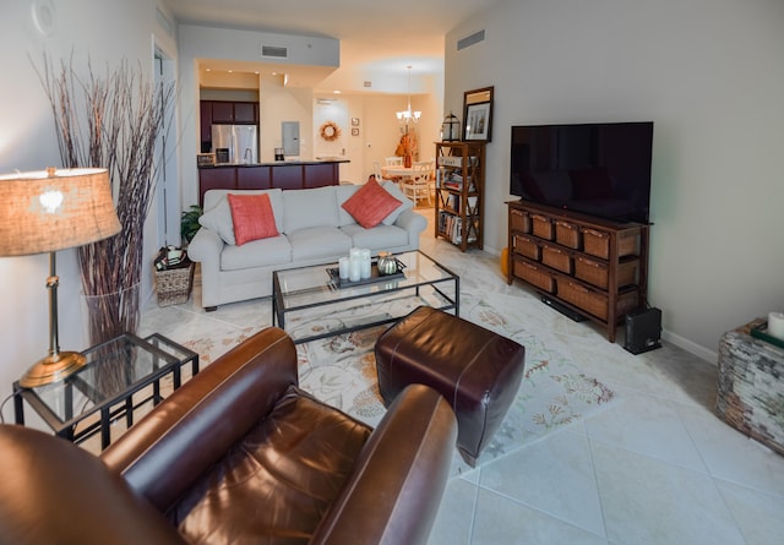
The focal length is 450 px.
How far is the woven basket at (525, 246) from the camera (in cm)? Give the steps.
Opposite edges: (512, 241), (539, 252)
True size ~ 25.1 cm
Size in the image = sqrt((539 - 512)**2 + (252 - 241)**2) = 29 px
Depth = focal length * true size / size in the image = 450 * 25.1 / 29 = 389.5 cm
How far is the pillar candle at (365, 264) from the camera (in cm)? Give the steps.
Opposite edges: (365, 248), (366, 279)
True size ~ 20.7 cm
Size in the image = sqrt((366 - 365)**2 + (279 - 248)**2) = 31 px
Depth = focal length * true size / size in the image = 450 * 20.7 / 31 = 300.5 cm
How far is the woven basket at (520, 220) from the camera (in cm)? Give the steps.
Opposite edges: (519, 210), (519, 231)
True size ~ 19.2 cm
Size in the image = 231 - 210 = 21 px
Depth = focal length * true size / size in the image = 450 * 19.2 / 21 = 411.4 cm
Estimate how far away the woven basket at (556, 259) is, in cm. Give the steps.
Opposite edges: (541, 253), (572, 264)
True size ~ 25.5 cm
Size in the image = sqrt((572 - 541)**2 + (264 - 253)**2) = 33 px
Depth = focal length * true size / size in the image = 450 * 25.5 / 33 = 347.7 cm
